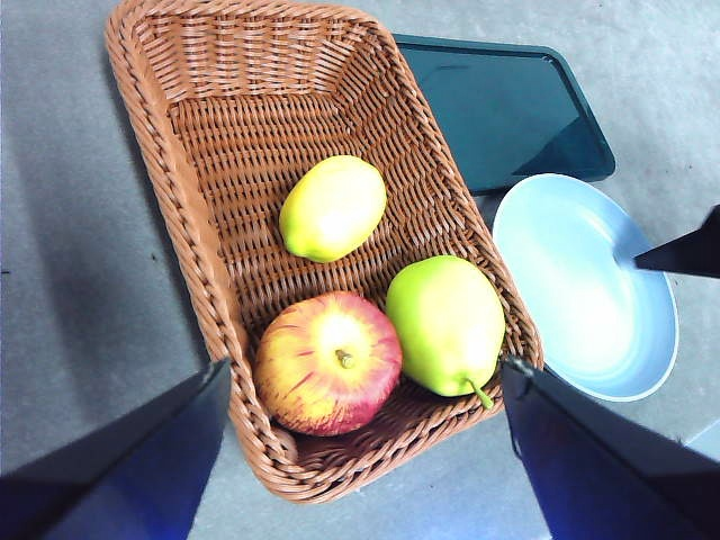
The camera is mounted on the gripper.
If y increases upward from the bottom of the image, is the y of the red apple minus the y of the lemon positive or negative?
negative
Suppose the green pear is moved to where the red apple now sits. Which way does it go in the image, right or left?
left
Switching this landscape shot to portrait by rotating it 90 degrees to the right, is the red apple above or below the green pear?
above
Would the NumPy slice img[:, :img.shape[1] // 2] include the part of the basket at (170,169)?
yes
